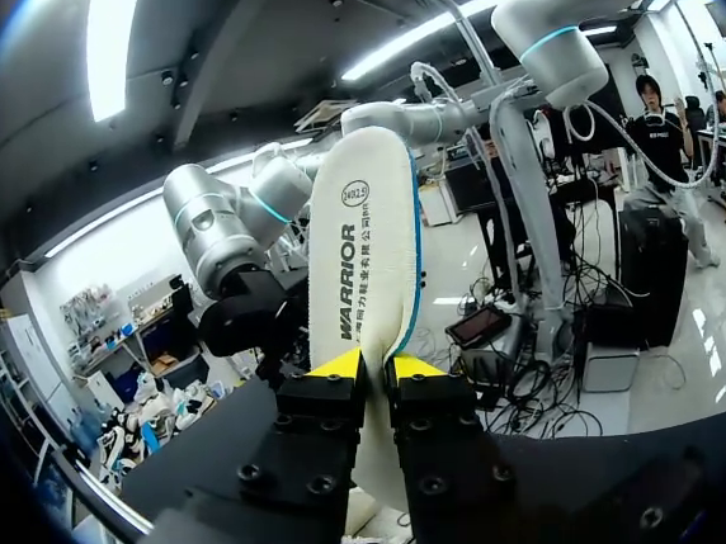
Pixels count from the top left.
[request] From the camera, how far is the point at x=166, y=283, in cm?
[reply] Its depth is about 352.8 cm.
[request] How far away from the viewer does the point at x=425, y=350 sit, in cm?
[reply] It's about 164.6 cm away.
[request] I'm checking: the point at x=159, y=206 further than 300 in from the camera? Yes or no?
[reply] No
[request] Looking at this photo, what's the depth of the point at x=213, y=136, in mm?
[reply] About 3800 mm from the camera.
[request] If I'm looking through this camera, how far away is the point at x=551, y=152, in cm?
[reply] Close to 63.9 cm.
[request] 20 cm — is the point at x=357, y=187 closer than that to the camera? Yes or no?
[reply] Yes
